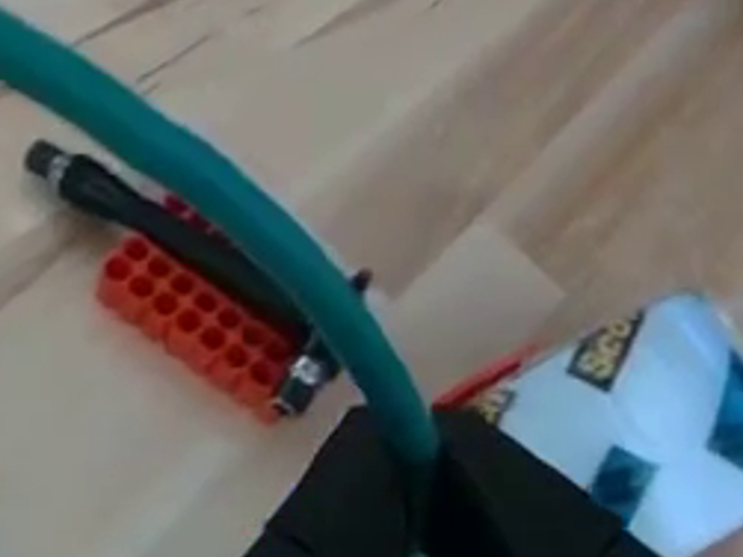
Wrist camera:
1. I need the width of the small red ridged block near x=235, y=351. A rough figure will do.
2 centimetres
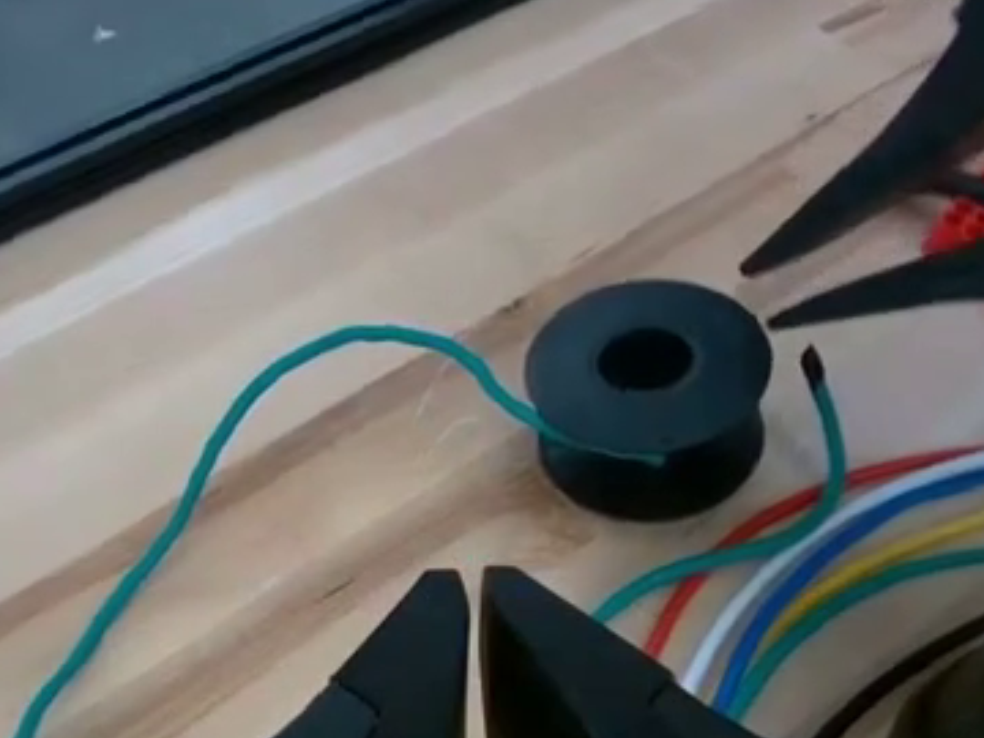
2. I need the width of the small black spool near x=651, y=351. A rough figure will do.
6 centimetres
